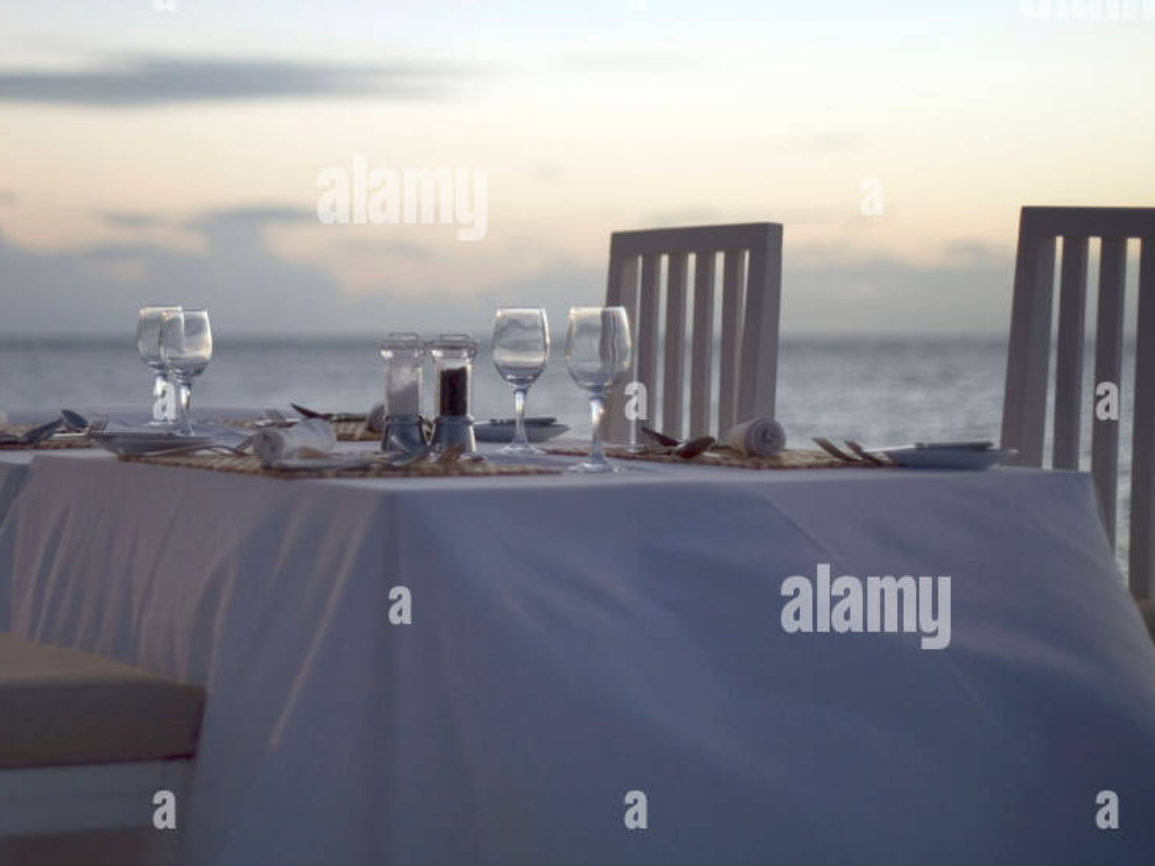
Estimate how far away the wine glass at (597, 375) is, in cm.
251.4
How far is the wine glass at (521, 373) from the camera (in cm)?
249.2
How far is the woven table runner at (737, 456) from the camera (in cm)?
264.3
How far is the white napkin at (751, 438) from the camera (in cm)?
263.1
